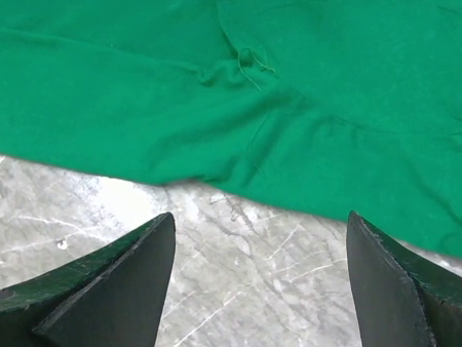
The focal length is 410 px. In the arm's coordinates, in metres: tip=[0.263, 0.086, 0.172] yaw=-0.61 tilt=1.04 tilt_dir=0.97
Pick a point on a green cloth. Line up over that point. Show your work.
Green cloth: pixel (281, 73)
Where the gripper would land: (272, 232)
Offset right in the picture ≈ 0.008 m
Offset up in the picture ≈ 0.125 m
Picture right, in the arm's axes = (cos(yaw), sin(yaw)) = (cos(-0.61), sin(-0.61)) = (0.820, -0.573)
Picture up, in the arm's axes = (-sin(yaw), cos(yaw)) = (0.573, 0.820)
Move = offset right · picture right + offset up · picture up = 0.008 · (0.820, -0.573) + 0.125 · (0.573, 0.820) = (0.078, 0.098) m
New position = tip + move = (0.263, 0.086) + (0.078, 0.098) = (0.341, 0.184) m
Length of the move = √(0.078² + 0.098²) = 0.125 m
Lined up before moving (within 0.02 m)? 0.125 ≥ 0.02, so no
